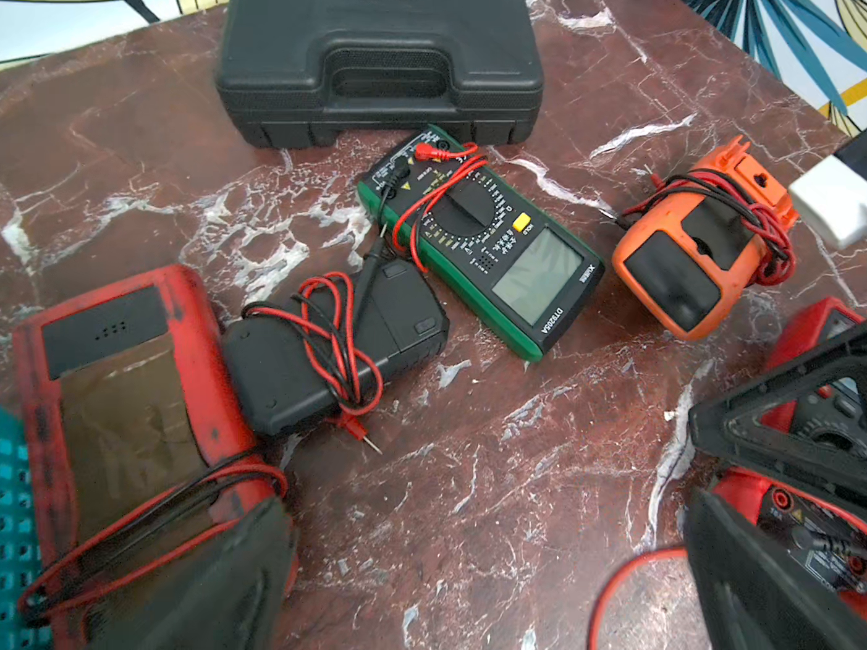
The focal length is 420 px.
Question: In a per-half count of items, which half's total, left or right, does the black meter at (x=278, y=376) not add to?
Answer: Right.

Question: If the wrist camera were aimed at the black meter at (x=278, y=376), which way should it pan to aim at the worn red meter at (x=121, y=390), left or right?
Answer: Left.

Question: If the photo were a map with north at the top, would the green multimeter be south of the black meter at (x=278, y=376)?
Answer: No.

Question: If the wrist camera were aimed at the worn red meter at (x=121, y=390), which way should it pan to aim at the green multimeter, left or right?
Answer: Right.

